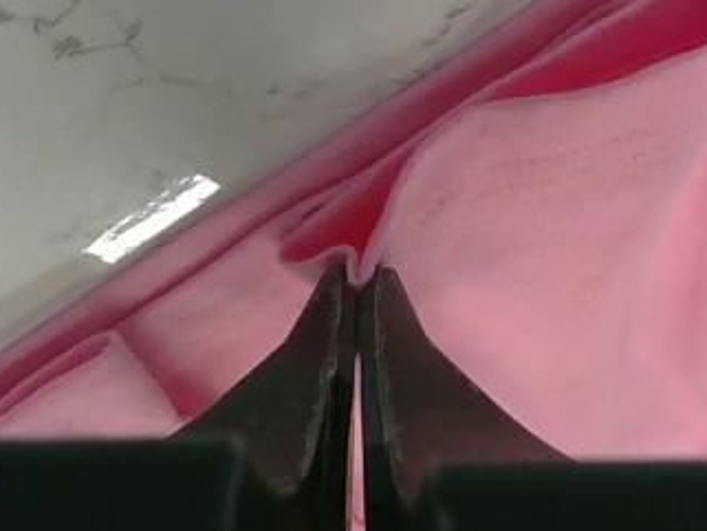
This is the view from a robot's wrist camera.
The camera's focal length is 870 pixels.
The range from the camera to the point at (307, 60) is 5.2in.
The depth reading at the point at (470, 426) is 3.4in.
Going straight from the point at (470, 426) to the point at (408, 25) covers 2.9in.
